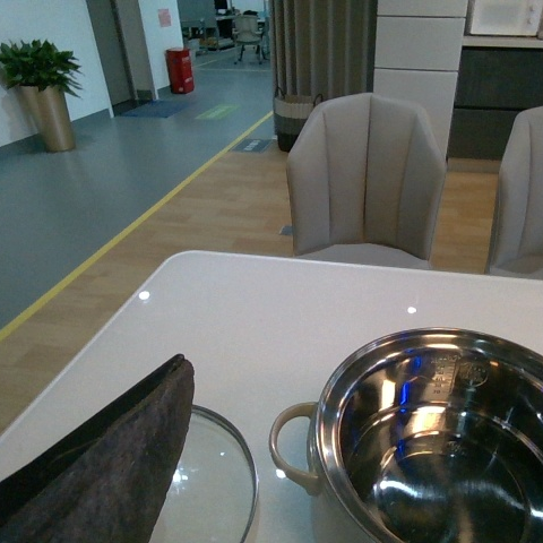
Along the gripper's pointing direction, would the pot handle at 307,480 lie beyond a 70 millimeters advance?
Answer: yes
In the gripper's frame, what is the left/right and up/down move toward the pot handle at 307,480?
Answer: Move 0.029 meters left and 0.230 meters down.
